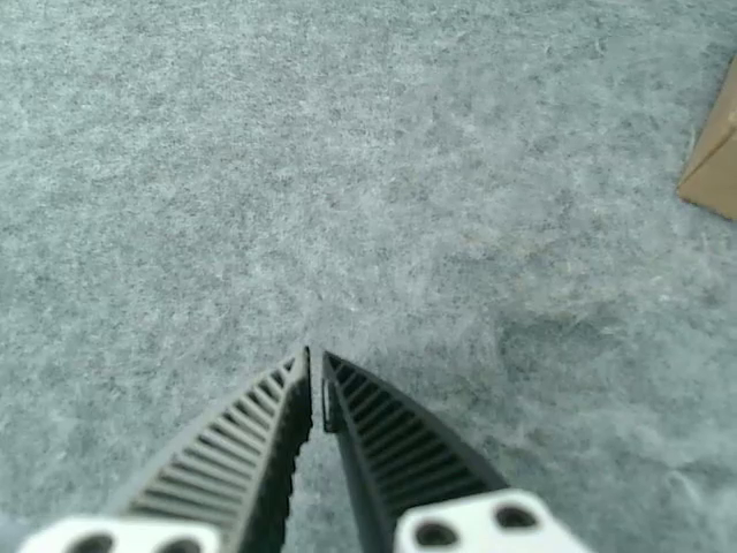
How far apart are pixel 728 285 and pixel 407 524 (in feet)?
0.576

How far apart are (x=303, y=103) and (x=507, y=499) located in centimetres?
19.6

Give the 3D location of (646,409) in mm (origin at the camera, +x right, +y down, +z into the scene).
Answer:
(93, 43, 173)

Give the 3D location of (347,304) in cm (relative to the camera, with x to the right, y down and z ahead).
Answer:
(-0.7, 0.9, 18.8)

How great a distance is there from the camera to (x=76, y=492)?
17.0cm

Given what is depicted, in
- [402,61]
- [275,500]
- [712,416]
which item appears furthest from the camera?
[402,61]

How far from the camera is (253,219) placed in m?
0.207

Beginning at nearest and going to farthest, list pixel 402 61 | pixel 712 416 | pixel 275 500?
pixel 275 500, pixel 712 416, pixel 402 61

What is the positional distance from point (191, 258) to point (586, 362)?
14.9cm

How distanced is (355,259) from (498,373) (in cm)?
6.6

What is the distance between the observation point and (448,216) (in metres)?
0.203

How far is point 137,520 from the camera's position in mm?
75

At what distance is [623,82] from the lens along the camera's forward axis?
0.228 meters

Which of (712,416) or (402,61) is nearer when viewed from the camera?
(712,416)

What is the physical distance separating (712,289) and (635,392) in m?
0.051

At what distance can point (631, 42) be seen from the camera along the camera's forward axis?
9.36 inches

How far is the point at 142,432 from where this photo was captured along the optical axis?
0.575 ft

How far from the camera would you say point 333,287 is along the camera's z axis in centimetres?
19.2

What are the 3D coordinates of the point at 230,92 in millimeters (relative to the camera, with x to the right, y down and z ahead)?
(-61, -84, 236)

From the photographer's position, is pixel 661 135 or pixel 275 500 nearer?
pixel 275 500

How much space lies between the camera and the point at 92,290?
198 millimetres

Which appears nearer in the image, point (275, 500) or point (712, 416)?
point (275, 500)
